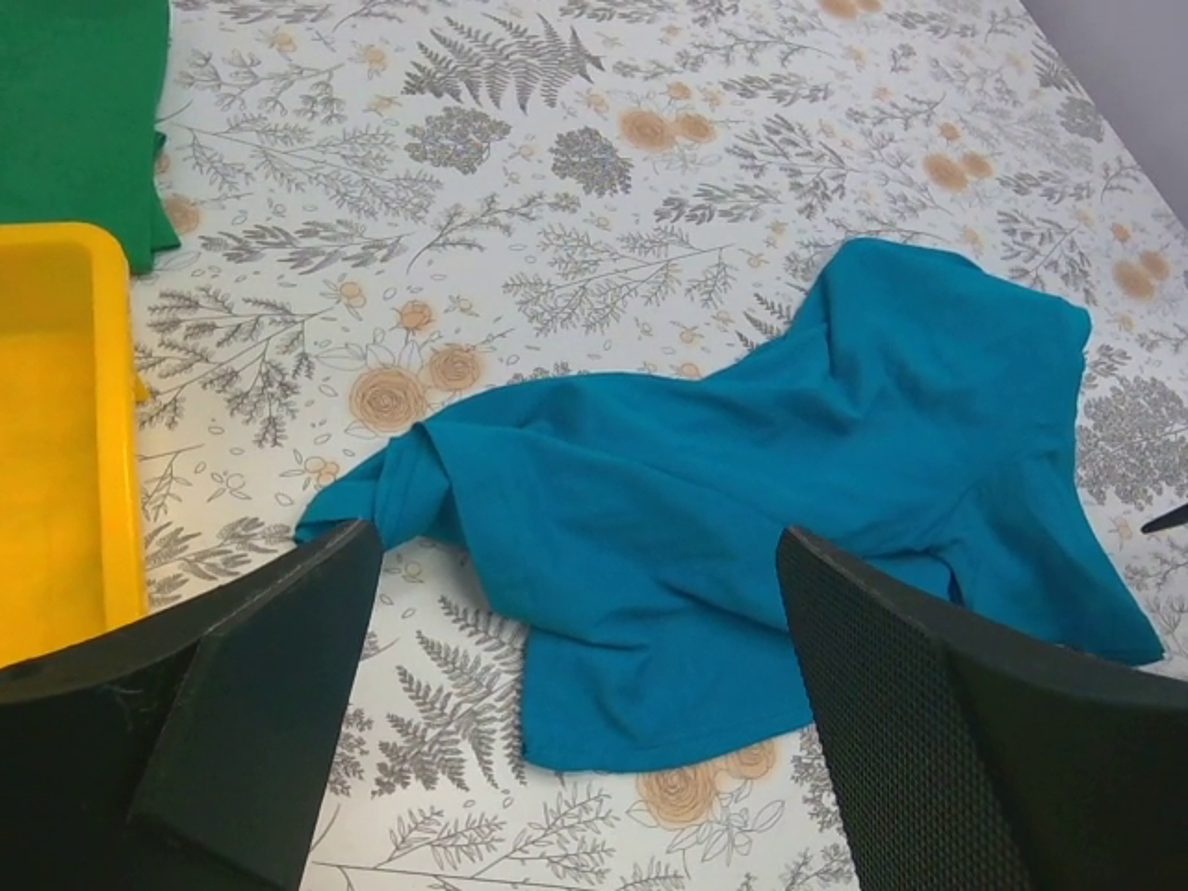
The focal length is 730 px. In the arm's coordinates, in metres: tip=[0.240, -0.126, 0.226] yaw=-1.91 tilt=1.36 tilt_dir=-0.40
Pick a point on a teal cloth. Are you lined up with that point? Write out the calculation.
Teal cloth: pixel (620, 505)
Spot straight below the gripper: (450, 694)
Offset right in the picture: about 0.070 m
Offset up in the picture: about 0.084 m
Picture right, in the arm's axes = (cos(yaw), sin(yaw)) = (cos(-1.91), sin(-1.91)) = (-0.333, -0.943)
Picture up, in the arm's axes = (-sin(yaw), cos(yaw)) = (0.943, -0.333)
Move = offset right * picture right + offset up * picture up = 0.070 * (-0.333, -0.943) + 0.084 * (0.943, -0.333) = (0.056, -0.094) m
Target = tip + move = (0.240, -0.126) + (0.056, -0.094) = (0.296, -0.220) m
Distance to move = sqrt(0.056^2 + (-0.094)^2) = 0.109 m
Lined up (within 0.02 m)? 0.109 >= 0.02, so no
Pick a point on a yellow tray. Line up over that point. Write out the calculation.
Yellow tray: pixel (71, 561)
Spot straight below the gripper: (450, 694)
Offset right in the picture: about -0.167 m
Offset up in the picture: about 0.045 m
Picture right, in the arm's axes = (cos(yaw), sin(yaw)) = (cos(-1.91), sin(-1.91)) = (-0.333, -0.943)
Picture up, in the arm's axes = (-sin(yaw), cos(yaw)) = (0.943, -0.333)
Move = offset right * picture right + offset up * picture up = -0.167 * (-0.333, -0.943) + 0.045 * (0.943, -0.333) = (0.098, 0.142) m
Target = tip + move = (0.240, -0.126) + (0.098, 0.142) = (0.338, 0.016) m
Distance to move = sqrt(0.098^2 + 0.142^2) = 0.173 m
Lined up to begin with (within 0.02 m)? 0.173 >= 0.02, so no
